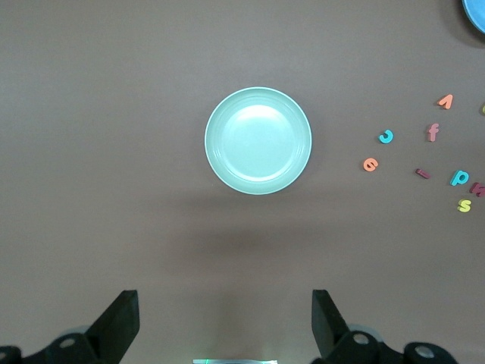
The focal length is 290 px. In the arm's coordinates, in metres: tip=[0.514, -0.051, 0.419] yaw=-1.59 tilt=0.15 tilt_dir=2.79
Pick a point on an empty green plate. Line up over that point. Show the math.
Empty green plate: pixel (258, 139)
Where the gripper would land: (250, 167)
Gap right in the picture: about 0.016 m
Gap up in the picture: about 0.053 m
Picture right, in the arm's axes = (cos(yaw), sin(yaw)) = (cos(-1.59), sin(-1.59)) = (-0.019, -1.000)
Picture up, in the arm's axes = (-sin(yaw), cos(yaw)) = (1.000, -0.019)
Move = gap right * picture right + gap up * picture up = 0.016 * (-0.019, -1.000) + 0.053 * (1.000, -0.019) = (0.053, -0.017) m
New position = tip + move = (0.514, -0.051) + (0.053, -0.017) = (0.567, -0.068) m
Distance to move = sqrt(0.053^2 + (-0.017)^2) = 0.056 m
Lined up to begin with (within 0.02 m)? 0.056 >= 0.02, so no
